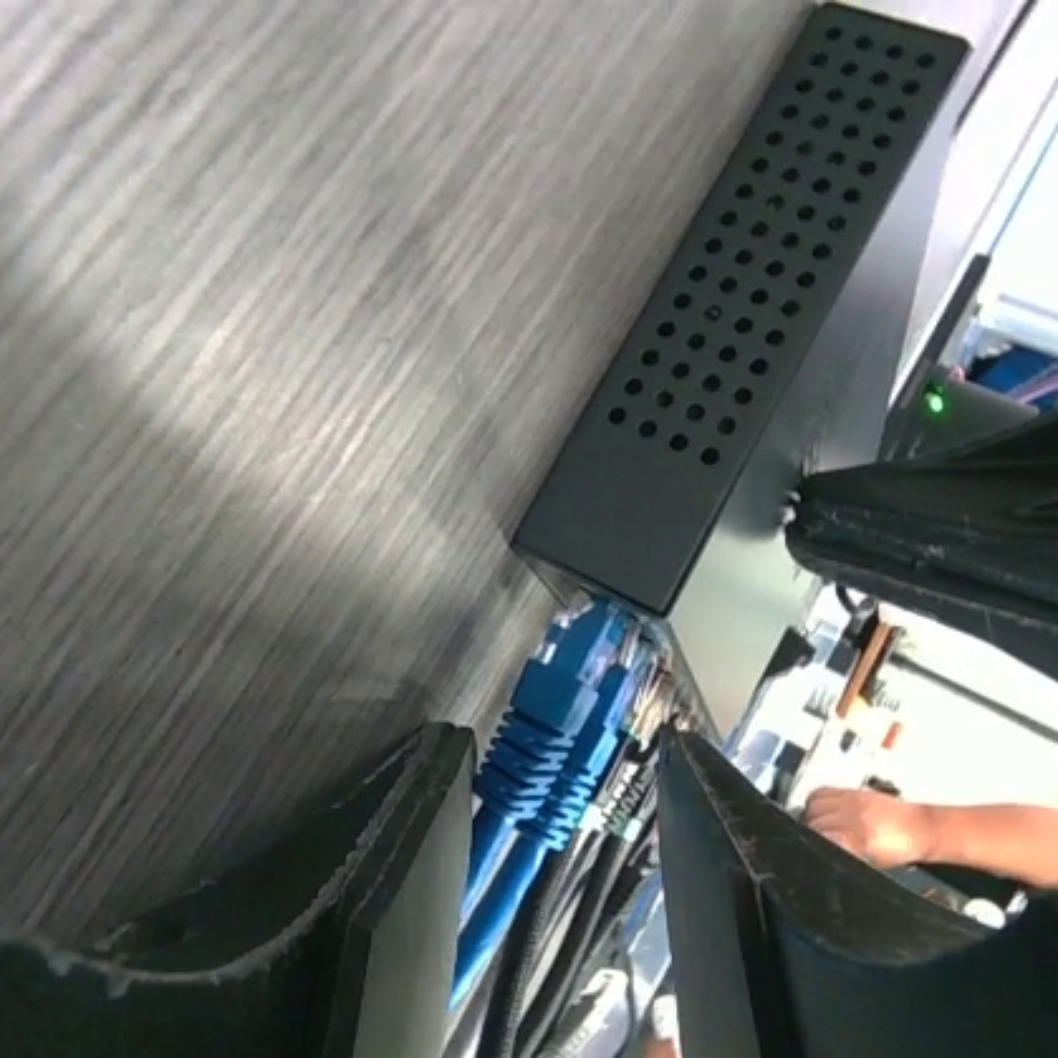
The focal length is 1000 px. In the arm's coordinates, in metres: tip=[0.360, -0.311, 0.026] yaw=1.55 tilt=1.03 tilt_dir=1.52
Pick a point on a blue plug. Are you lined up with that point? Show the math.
Blue plug: at (569, 695)
Where the gripper would land if it went straight down: (551, 731)
Offset right in the picture ≈ 0.004 m
Offset up in the picture ≈ 0.005 m
Picture right, in the arm's axes = (cos(yaw), sin(yaw)) = (cos(1.55), sin(1.55)) = (0.021, 1.000)
Picture up, in the arm's axes = (-sin(yaw), cos(yaw)) = (-1.000, 0.021)
Move = offset right * picture right + offset up * picture up = 0.004 * (0.021, 1.000) + 0.005 * (-1.000, 0.021) = (-0.005, 0.004) m
Goal = tip + move = (0.360, -0.311) + (-0.005, 0.004) = (0.355, -0.307) m
Distance to move = sqrt((-0.005)^2 + 0.004^2) = 0.006 m
Lined up (within 0.02 m)? 0.006 < 0.02, so yes
